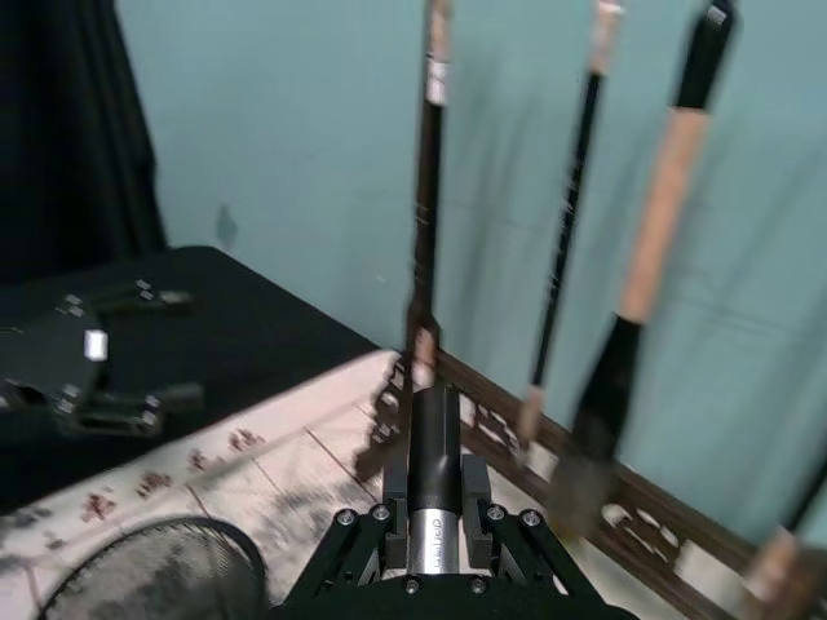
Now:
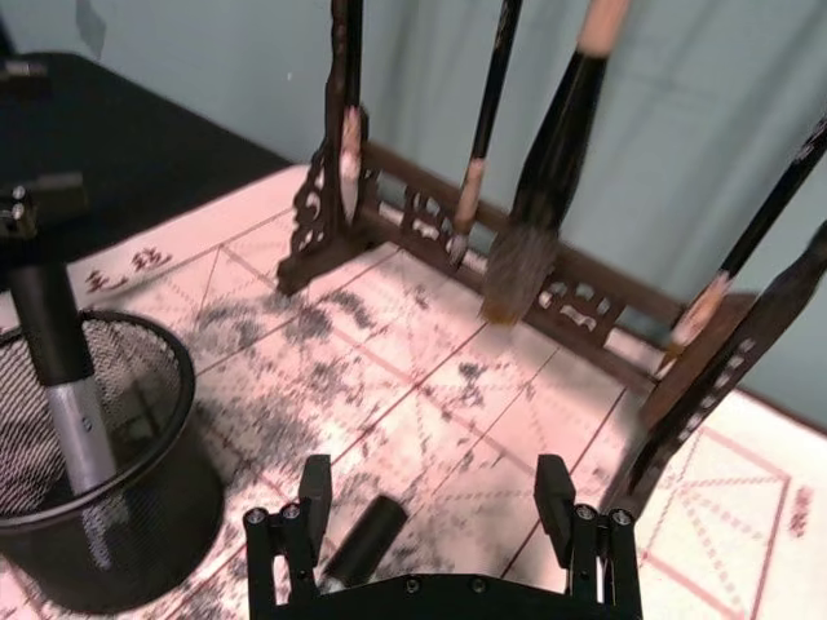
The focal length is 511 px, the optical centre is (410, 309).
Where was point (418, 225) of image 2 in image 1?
[484, 429]
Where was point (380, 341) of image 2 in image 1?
hidden
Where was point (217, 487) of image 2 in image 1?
out of view
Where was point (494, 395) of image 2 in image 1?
hidden
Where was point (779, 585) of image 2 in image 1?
out of view
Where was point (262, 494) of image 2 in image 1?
out of view
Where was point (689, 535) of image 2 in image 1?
out of view
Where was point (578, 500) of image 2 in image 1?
out of view
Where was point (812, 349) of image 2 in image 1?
out of view
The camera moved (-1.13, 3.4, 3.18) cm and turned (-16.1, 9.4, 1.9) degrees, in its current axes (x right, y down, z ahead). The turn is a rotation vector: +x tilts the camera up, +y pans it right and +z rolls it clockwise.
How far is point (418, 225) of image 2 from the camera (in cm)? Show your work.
Same point in image 1: (484, 429)
Lens distortion: small
With the camera's turn undone = (484, 429) rotated by (16.1, -9.4, -1.9) degrees = (400, 281)
Parallax in y = 281 - 225 = 56 px
Pixels from centre = 281 - 309 = -28 px
Depth = (focal length * move down - pixels from centre * move ahead) / parallax = (511 * 3.4 - (-28) * 3.18) / 56 = (1737.4 - (-89.04)) / 56 = 1826.44 / 56 = 32.6 cm
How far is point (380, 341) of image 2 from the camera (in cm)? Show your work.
Same point in image 1: hidden, so can't triangulate
Estimated depth ≈ 33.6 cm
